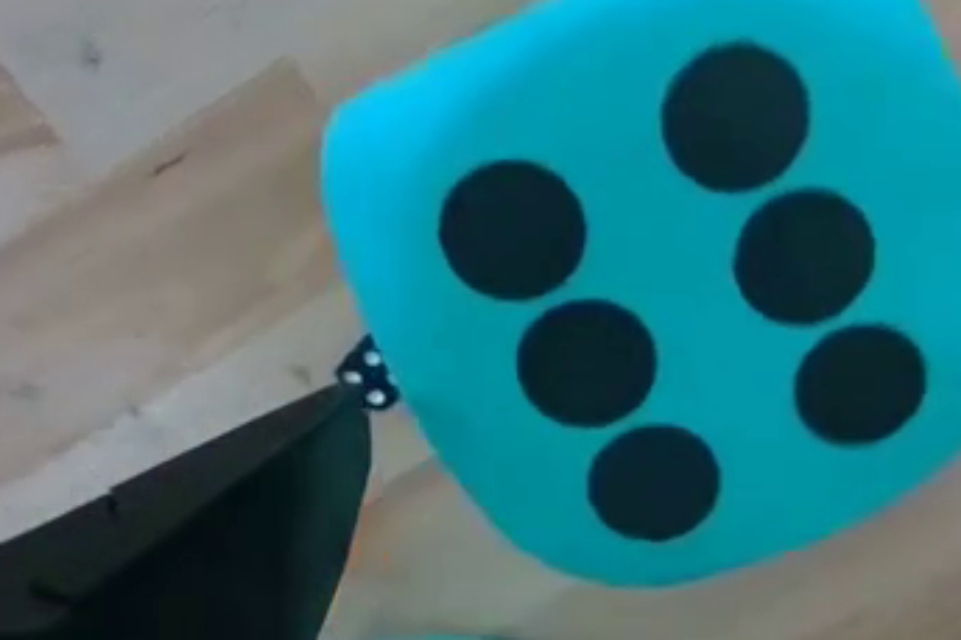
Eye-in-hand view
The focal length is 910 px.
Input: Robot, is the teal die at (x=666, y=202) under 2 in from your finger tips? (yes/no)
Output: yes
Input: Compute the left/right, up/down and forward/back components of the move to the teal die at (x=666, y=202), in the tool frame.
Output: 0.2 in to the left; 1.0 in up; 0.2 in forward
